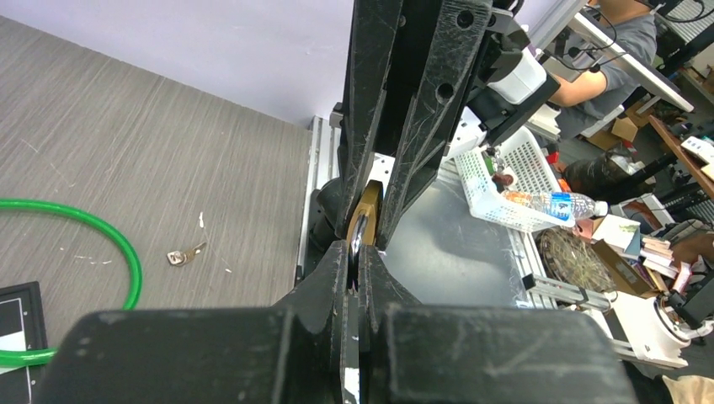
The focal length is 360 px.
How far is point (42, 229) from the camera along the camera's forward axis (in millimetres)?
436

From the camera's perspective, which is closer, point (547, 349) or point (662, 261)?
point (547, 349)

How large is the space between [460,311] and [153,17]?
76.8 centimetres

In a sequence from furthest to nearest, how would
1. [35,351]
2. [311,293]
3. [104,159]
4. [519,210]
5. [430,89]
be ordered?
[519,210], [104,159], [35,351], [430,89], [311,293]

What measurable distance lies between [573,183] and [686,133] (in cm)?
85.5

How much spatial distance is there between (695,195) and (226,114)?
382.7 centimetres

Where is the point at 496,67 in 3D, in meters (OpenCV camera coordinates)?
(0.113, -0.109, 0.293)

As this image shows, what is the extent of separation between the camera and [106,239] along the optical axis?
1.515 ft

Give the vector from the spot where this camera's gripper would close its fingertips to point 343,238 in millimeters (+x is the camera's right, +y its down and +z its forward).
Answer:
(-4, -1, 29)

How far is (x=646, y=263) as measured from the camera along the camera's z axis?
2117 mm

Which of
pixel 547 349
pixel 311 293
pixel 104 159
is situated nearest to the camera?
pixel 547 349

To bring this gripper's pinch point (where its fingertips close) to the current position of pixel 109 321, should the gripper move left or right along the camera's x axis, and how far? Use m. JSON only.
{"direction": "left", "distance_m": 0.020}

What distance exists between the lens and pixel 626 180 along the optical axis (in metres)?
2.723

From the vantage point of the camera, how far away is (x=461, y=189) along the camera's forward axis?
88.9 cm

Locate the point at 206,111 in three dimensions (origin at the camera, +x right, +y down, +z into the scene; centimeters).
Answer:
(-27.7, -16.8, 66.7)

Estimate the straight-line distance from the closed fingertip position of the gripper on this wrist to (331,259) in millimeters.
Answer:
36

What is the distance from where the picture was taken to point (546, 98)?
0.487 metres

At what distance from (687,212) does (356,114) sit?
158.76 inches

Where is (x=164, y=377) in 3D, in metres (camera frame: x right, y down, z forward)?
(-0.016, 0.015, 0.031)

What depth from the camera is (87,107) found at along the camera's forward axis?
560mm

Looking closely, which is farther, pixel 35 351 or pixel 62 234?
pixel 62 234

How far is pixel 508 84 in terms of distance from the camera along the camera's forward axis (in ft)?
1.426

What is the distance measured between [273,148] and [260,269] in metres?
0.253

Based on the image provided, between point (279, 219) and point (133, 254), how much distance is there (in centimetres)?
21.7

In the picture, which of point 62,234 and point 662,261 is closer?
point 62,234

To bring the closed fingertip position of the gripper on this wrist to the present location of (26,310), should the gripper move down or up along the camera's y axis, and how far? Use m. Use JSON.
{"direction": "down", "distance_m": 0.091}

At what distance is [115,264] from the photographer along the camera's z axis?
0.449 metres
